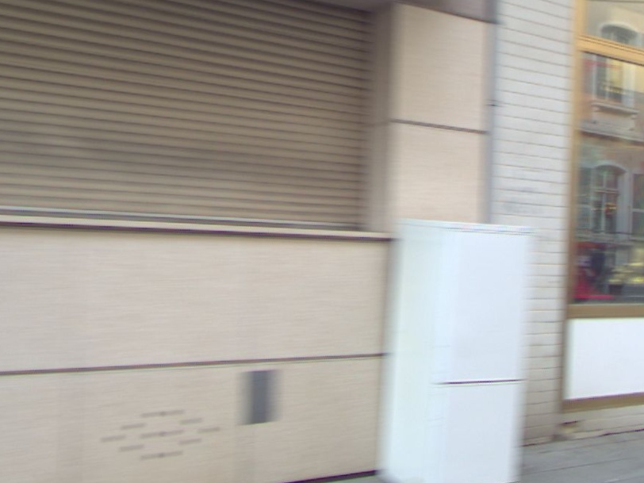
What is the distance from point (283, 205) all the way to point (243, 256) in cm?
57

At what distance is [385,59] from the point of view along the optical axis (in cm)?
474

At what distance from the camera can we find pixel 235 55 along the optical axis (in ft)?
14.6

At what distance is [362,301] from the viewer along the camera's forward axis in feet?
15.2

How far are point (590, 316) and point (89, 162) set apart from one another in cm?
379

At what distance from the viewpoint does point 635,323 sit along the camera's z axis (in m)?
6.12

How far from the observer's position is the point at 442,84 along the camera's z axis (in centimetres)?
484

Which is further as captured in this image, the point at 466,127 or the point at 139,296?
the point at 466,127

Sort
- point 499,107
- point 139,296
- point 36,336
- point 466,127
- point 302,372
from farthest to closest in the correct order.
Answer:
1. point 499,107
2. point 466,127
3. point 302,372
4. point 139,296
5. point 36,336

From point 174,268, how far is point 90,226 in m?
0.46

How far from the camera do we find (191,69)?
4.31 metres

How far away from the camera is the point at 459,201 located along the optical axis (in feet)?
16.2

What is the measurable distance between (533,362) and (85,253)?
331cm

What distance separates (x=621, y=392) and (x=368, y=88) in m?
3.05

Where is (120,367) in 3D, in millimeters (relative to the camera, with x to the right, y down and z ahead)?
(-994, 602, 3849)

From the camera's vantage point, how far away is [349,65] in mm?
4877

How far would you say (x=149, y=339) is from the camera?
154 inches

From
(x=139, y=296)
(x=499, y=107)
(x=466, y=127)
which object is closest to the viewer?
(x=139, y=296)

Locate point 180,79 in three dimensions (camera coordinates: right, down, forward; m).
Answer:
(-0.77, -0.85, 4.29)

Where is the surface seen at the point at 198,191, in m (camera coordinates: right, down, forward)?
(-0.69, -0.26, 4.35)

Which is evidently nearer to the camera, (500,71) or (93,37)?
(93,37)

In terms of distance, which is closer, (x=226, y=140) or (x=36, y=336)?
(x=36, y=336)

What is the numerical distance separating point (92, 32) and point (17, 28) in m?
0.37
